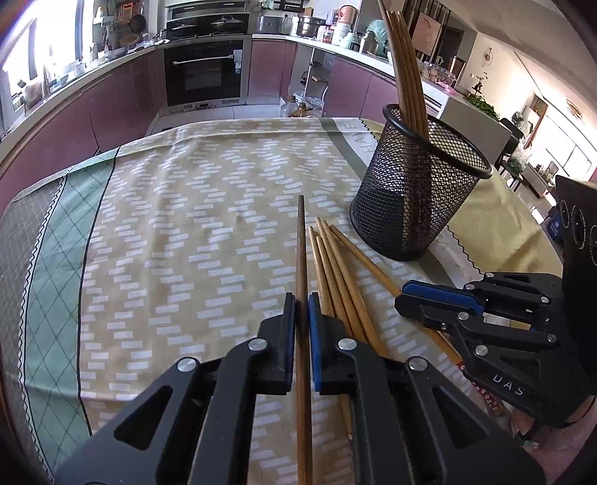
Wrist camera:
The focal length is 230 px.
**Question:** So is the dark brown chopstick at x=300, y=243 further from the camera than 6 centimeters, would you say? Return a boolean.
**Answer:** true

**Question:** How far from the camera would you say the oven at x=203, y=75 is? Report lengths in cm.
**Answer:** roughly 163.3 centimeters

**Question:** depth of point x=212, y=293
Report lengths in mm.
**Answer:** roughly 138 millimeters

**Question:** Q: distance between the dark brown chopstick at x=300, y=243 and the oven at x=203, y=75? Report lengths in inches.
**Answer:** roughly 93.2 inches

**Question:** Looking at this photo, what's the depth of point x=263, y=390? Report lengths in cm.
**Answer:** roughly 6.8 centimeters

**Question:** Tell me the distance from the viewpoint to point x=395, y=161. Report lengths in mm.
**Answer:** roughly 133 millimeters

